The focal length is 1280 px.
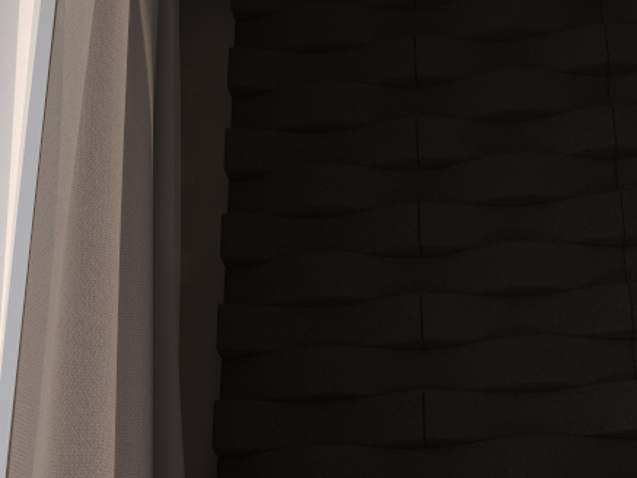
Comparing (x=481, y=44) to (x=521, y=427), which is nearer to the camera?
(x=521, y=427)

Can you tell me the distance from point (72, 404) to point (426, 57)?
1.36 meters

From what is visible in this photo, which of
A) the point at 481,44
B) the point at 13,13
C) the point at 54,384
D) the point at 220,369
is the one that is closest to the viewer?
the point at 13,13

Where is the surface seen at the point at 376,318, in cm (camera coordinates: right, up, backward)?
(11, -15, -248)

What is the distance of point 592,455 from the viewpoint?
90.2 inches

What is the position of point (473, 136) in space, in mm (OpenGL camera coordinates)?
(318, 210, -2635)

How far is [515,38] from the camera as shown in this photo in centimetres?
274

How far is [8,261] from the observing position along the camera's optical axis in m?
1.42

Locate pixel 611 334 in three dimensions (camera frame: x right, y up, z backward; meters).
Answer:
(0.56, -0.18, -2.39)

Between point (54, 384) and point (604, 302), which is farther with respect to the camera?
point (604, 302)

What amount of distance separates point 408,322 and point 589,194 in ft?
1.47

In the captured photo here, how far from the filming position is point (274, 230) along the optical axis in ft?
8.54

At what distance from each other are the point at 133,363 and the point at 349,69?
3.91 feet

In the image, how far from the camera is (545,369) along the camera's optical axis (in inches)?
92.8

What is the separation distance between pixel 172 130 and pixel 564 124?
80 cm

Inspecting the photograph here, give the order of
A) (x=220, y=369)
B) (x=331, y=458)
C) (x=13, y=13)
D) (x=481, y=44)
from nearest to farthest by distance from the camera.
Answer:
(x=13, y=13), (x=331, y=458), (x=220, y=369), (x=481, y=44)

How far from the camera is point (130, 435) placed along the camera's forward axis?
1.69 meters

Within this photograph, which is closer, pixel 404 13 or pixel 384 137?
pixel 384 137

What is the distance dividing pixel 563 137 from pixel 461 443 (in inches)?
26.7

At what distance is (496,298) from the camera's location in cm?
247

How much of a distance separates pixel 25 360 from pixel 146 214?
43 cm

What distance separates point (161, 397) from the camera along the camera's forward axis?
2146 millimetres

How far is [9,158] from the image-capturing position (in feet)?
4.70
